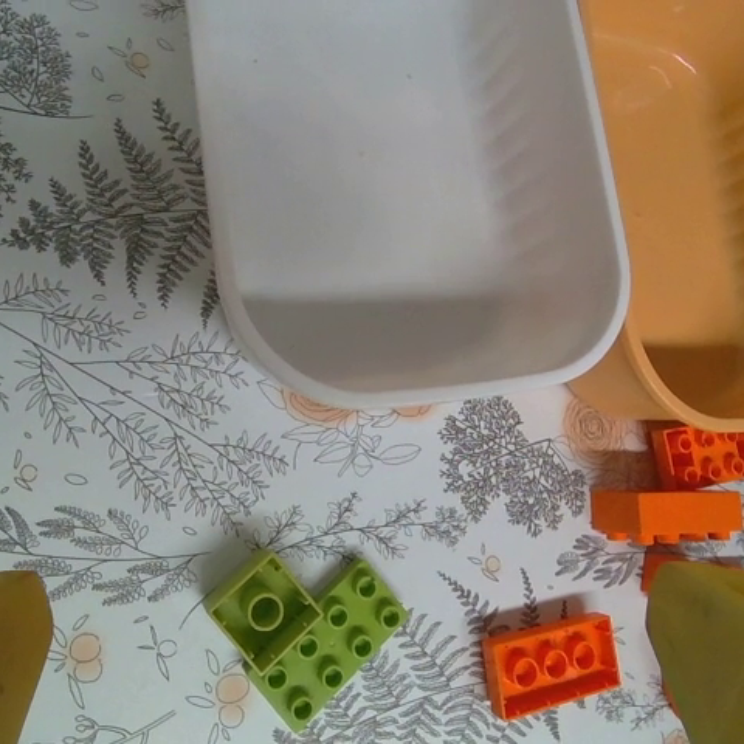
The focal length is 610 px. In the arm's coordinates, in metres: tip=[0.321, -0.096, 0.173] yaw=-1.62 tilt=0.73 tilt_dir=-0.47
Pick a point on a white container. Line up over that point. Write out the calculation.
White container: pixel (416, 223)
Spot straight below the gripper: (210, 536)
Offset right in the picture: about 0.091 m
Offset up in the picture: about 0.143 m
Picture right, in the arm's axes = (cos(yaw), sin(yaw)) = (cos(-1.62), sin(-1.62)) = (-0.049, -0.999)
Picture up, in the arm's axes = (-sin(yaw), cos(yaw)) = (0.999, -0.049)
Move = offset right * picture right + offset up * picture up = 0.091 * (-0.049, -0.999) + 0.143 * (0.999, -0.049) = (0.138, -0.098) m
Target = tip + move = (0.321, -0.096) + (0.138, -0.098) = (0.459, -0.194) m
Length of the move = sqrt(0.138^2 + (-0.098)^2) = 0.169 m
Lined up to begin with (within 0.02 m)? 0.169 >= 0.02, so no
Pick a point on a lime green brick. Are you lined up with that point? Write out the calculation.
Lime green brick: pixel (365, 613)
Spot straight below the gripper: (210, 536)
Offset right in the picture: about 0.062 m
Offset up in the picture: about -0.032 m
Picture right, in the arm's axes = (cos(yaw), sin(yaw)) = (cos(-1.62), sin(-1.62)) = (-0.049, -0.999)
Picture up, in the arm's axes = (-sin(yaw), cos(yaw)) = (0.999, -0.049)
Move = offset right * picture right + offset up * picture up = 0.062 * (-0.049, -0.999) + (-0.032) * (0.999, -0.049) = (-0.035, -0.060) m
Target = tip + move = (0.321, -0.096) + (-0.035, -0.060) = (0.286, -0.156) m
Length of the move = sqrt((-0.035)^2 + (-0.060)^2) = 0.069 m
Lined up (within 0.02 m)? 0.069 >= 0.02, so no
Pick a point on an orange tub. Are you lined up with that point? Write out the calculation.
Orange tub: pixel (712, 86)
Spot straight below the gripper: (210, 536)
Offset right in the picture: about 0.291 m
Offset up in the picture: about 0.257 m
Picture right, in the arm's axes = (cos(yaw), sin(yaw)) = (cos(-1.62), sin(-1.62)) = (-0.049, -0.999)
Picture up, in the arm's axes = (-sin(yaw), cos(yaw)) = (0.999, -0.049)
Move = offset right * picture right + offset up * picture up = 0.291 * (-0.049, -0.999) + 0.257 * (0.999, -0.049) = (0.242, -0.303) m
Target = tip + move = (0.321, -0.096) + (0.242, -0.303) = (0.563, -0.399) m
Length of the move = sqrt(0.242^2 + (-0.303)^2) = 0.388 m
Lined up (within 0.02 m)? 0.388 >= 0.02, so no
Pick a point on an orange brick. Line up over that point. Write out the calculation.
Orange brick: pixel (560, 662)
Spot straight below the gripper: (210, 536)
Offset right in the picture: about 0.155 m
Offset up in the picture: about -0.060 m
Picture right, in the arm's axes = (cos(yaw), sin(yaw)) = (cos(-1.62), sin(-1.62)) = (-0.049, -0.999)
Picture up, in the arm's axes = (-sin(yaw), cos(yaw)) = (0.999, -0.049)
Move = offset right * picture right + offset up * picture up = 0.155 * (-0.049, -0.999) + (-0.060) * (0.999, -0.049) = (-0.068, -0.152) m
Target = tip + move = (0.321, -0.096) + (-0.068, -0.152) = (0.253, -0.248) m
Length of the move = sqrt((-0.068)^2 + (-0.152)^2) = 0.167 m
Lined up to begin with (within 0.02 m)? 0.167 >= 0.02, so no
